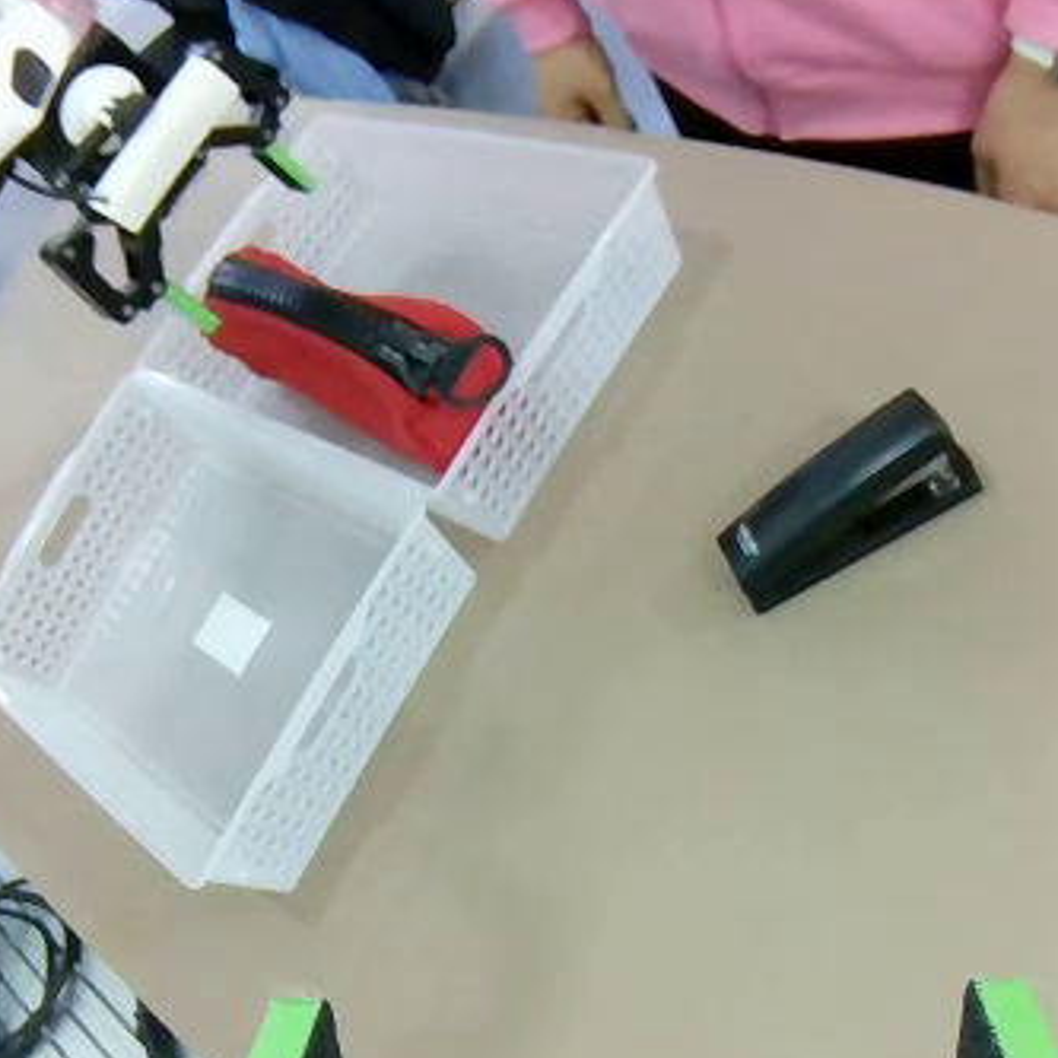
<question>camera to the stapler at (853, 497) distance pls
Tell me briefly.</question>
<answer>47.9 centimeters, roughly.</answer>
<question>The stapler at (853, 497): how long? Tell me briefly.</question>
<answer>It's 11.2 centimeters long.</answer>
